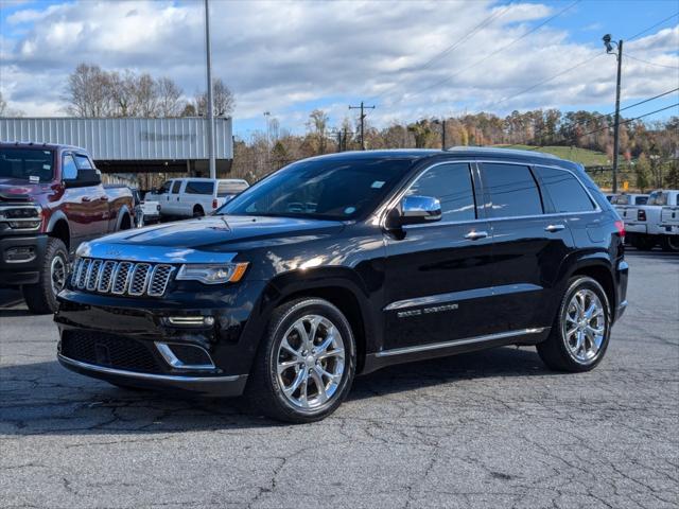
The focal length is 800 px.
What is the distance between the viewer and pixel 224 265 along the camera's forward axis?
480 cm

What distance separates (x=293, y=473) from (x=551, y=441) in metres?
1.67

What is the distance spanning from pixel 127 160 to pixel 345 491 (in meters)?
41.7

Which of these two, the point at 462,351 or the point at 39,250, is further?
the point at 39,250

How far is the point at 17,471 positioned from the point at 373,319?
238 cm

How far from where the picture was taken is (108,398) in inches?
226

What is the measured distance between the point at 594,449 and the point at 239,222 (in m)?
2.79

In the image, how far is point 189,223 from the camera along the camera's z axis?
5770mm

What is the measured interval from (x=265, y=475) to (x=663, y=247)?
22814 millimetres

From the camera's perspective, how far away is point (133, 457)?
446 centimetres

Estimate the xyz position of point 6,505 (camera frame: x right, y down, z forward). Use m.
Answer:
(-1.58, 1.19, 3.78)

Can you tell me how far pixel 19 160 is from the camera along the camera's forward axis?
10594mm

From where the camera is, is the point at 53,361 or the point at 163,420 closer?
the point at 163,420

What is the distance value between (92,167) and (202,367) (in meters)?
8.17

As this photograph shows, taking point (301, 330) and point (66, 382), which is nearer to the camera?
point (301, 330)

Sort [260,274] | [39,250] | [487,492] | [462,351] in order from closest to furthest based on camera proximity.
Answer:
[487,492] < [260,274] < [462,351] < [39,250]

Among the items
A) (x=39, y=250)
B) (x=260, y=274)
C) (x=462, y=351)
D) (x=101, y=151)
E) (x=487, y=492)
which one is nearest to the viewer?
(x=487, y=492)

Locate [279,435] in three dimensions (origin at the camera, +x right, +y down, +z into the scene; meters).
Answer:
(-0.37, 1.11, 4.90)

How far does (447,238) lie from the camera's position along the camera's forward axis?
585 cm

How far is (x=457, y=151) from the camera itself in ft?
20.8

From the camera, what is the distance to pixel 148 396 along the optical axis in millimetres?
5793

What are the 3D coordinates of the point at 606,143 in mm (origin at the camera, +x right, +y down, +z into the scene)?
(23375, -9713, 69750)

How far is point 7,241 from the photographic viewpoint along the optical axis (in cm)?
918
